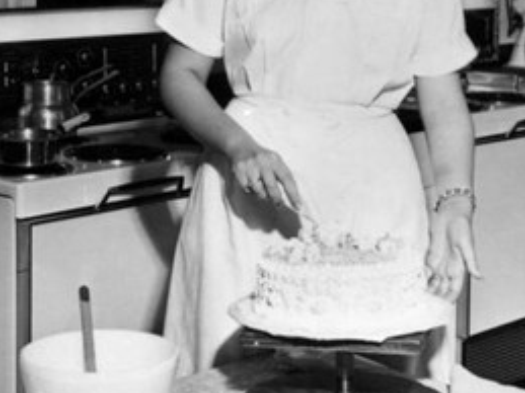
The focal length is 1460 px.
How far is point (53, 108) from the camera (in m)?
3.820
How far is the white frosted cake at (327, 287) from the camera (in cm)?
194.2
